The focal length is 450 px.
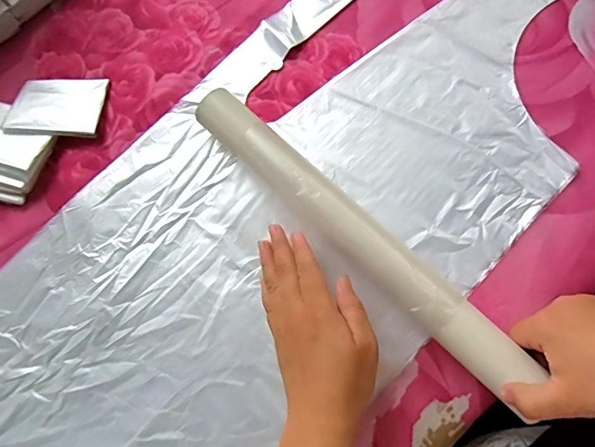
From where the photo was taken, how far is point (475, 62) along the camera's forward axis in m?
0.404

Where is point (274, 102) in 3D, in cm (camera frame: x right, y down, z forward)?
(-2.1, -11.5, 42.2)

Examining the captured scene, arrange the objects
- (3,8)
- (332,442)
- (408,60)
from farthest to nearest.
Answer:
(3,8) > (408,60) > (332,442)

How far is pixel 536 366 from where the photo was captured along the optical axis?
12.72 inches

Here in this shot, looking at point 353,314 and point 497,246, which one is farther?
point 497,246

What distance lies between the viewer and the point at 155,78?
435 mm

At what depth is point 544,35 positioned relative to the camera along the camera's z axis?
1.322 ft

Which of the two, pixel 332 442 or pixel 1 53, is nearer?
pixel 332 442

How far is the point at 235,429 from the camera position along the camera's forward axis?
37.2 cm

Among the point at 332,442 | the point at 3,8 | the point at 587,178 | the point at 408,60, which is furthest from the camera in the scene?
the point at 3,8

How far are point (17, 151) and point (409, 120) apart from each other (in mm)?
351

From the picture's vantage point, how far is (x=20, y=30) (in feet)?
1.528

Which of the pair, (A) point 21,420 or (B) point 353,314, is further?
(A) point 21,420

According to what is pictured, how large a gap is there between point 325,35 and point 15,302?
0.372m

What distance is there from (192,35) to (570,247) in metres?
0.401

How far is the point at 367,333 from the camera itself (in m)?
0.319

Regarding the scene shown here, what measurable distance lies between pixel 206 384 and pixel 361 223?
0.183 metres

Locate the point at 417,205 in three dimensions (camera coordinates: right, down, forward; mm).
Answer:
(107, -16, 387)

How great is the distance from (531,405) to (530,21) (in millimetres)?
339

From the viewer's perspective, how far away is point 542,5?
16.01 inches

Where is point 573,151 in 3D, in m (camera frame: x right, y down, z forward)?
(0.243, -0.063, 0.377)

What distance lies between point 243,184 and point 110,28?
0.221 meters

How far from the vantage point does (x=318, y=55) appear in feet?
1.396
